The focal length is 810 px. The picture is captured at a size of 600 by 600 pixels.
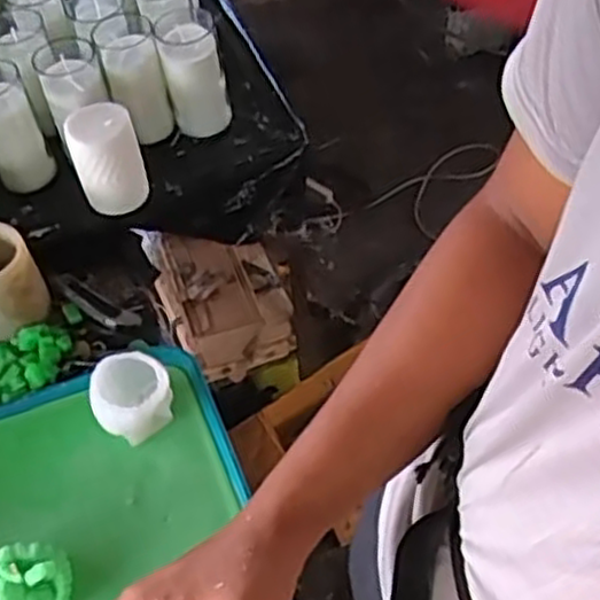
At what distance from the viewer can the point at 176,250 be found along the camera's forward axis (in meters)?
1.270

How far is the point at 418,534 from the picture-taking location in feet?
1.516

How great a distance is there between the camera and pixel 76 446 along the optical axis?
774 mm

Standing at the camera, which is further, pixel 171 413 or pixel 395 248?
pixel 395 248

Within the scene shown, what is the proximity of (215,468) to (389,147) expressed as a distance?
4.395 feet

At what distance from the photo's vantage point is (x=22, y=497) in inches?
29.14

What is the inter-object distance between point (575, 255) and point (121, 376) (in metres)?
0.509

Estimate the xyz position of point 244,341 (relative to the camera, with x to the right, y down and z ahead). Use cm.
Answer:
(-8.2, 6.1, 119.7)

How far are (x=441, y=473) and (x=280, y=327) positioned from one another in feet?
2.542

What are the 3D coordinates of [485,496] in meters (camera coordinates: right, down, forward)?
(0.093, 0.098, 0.402)

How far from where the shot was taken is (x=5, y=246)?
0.809 meters

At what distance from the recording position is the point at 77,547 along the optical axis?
71.0 centimetres

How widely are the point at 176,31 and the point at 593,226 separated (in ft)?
2.226

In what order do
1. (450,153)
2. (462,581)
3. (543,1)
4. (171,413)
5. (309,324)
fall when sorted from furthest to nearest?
(450,153)
(309,324)
(171,413)
(462,581)
(543,1)

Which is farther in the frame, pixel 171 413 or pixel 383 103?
pixel 383 103

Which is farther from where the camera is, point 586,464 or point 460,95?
point 460,95

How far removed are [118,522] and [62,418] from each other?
12.6 cm

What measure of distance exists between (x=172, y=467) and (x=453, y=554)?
387 mm

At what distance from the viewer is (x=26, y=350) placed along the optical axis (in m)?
0.833

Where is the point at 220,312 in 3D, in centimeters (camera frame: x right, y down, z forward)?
(-11.9, 1.9, 122.0)

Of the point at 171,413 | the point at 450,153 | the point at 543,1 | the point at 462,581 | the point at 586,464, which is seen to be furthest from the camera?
the point at 450,153

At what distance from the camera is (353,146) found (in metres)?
1.964

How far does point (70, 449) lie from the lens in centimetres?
77.2
